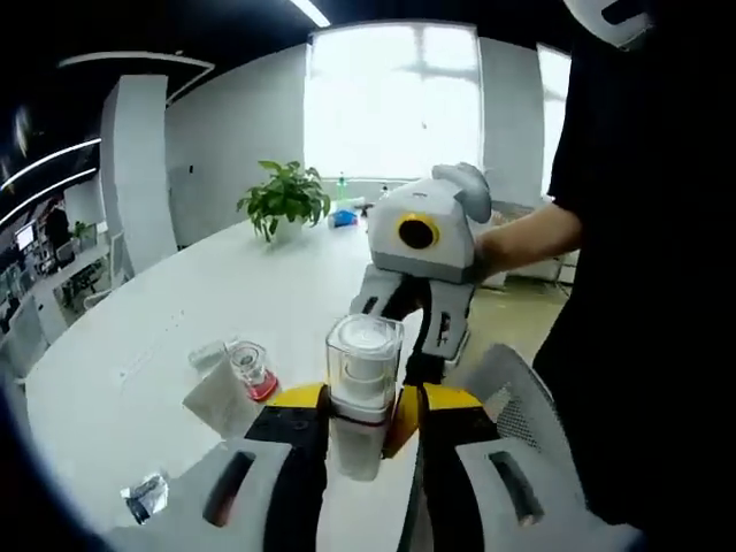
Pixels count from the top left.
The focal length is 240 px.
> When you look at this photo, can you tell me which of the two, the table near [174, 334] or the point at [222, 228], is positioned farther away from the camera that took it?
the point at [222, 228]
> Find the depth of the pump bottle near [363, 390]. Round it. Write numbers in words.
nine centimetres
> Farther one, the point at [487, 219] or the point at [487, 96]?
the point at [487, 96]
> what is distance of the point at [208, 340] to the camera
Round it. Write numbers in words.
forty-four centimetres
